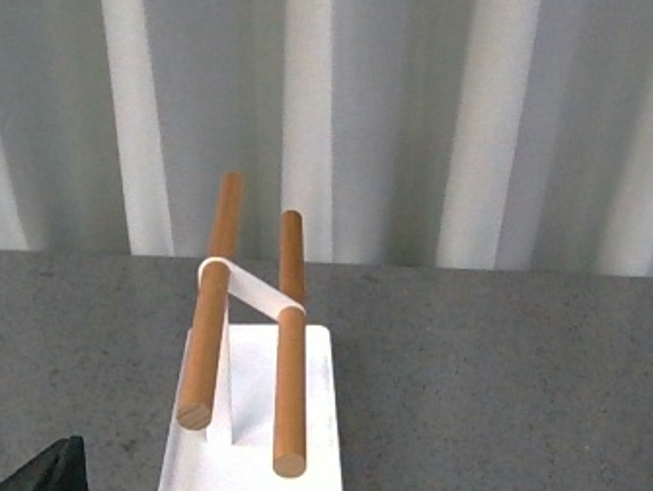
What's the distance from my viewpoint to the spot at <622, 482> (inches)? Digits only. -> 18.9
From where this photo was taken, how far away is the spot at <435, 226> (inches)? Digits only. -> 28.6
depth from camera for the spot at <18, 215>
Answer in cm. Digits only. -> 69.6
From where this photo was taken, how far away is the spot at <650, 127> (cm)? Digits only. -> 67.6
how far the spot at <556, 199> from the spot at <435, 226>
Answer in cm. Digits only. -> 11.3
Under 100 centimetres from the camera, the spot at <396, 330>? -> Yep
